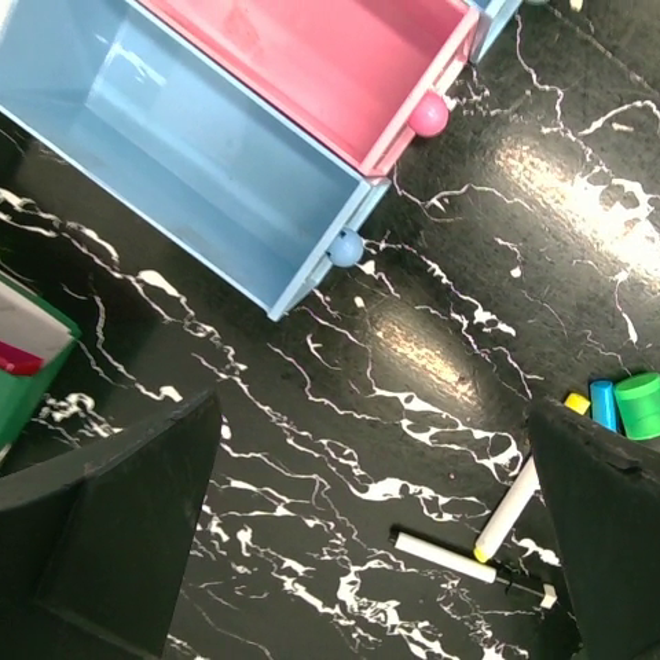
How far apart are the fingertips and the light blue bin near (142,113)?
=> 9.5 inches
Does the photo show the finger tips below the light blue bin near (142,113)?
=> Yes
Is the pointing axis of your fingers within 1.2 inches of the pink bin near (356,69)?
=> Yes
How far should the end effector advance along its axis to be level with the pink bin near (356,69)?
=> 7.9 inches
